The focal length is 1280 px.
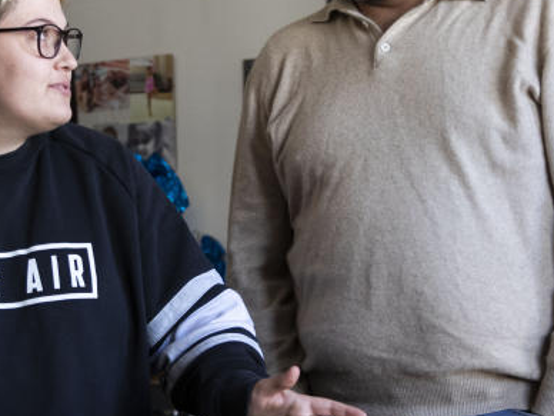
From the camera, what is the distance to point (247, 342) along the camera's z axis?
1682mm

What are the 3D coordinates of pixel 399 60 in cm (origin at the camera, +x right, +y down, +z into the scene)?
(18, -21, 188)

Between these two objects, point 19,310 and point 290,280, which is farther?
point 290,280

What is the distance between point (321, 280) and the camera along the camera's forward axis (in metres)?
1.86

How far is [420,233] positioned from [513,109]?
214 mm

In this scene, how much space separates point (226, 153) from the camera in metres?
4.22

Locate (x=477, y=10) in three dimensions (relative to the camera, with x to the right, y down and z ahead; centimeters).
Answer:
(29, -28, 187)

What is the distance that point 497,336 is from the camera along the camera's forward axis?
5.76 ft

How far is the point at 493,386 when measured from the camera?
1754 millimetres

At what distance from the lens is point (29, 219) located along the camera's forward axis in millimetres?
1658

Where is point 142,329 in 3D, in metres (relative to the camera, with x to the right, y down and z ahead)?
(-0.18, 0.16, 1.66)

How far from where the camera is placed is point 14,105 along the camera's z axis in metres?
1.69

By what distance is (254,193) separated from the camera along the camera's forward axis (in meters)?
2.07

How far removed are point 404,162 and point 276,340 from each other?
0.39 meters

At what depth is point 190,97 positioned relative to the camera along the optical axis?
429cm

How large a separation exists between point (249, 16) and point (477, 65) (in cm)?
243

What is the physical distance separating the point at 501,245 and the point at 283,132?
0.40 meters

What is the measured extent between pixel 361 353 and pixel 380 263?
128 millimetres

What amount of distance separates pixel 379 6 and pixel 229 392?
2.37 ft

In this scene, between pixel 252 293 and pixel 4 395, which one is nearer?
pixel 4 395

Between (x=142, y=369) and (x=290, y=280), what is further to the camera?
(x=290, y=280)
